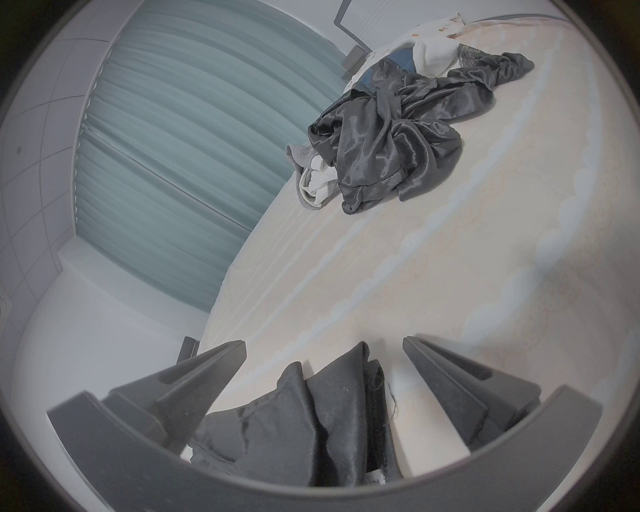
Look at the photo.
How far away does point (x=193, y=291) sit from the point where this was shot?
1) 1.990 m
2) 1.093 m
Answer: 1) 1.990 m
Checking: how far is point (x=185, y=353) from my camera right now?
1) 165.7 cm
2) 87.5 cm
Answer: 1) 165.7 cm
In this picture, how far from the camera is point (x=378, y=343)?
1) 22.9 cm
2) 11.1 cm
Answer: 2) 11.1 cm
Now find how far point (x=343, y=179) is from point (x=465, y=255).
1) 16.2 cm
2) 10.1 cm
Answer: 1) 16.2 cm
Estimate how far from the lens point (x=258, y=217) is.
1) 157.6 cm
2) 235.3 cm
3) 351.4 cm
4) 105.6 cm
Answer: 1) 157.6 cm
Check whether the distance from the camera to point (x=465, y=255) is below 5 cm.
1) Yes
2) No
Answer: 2) No
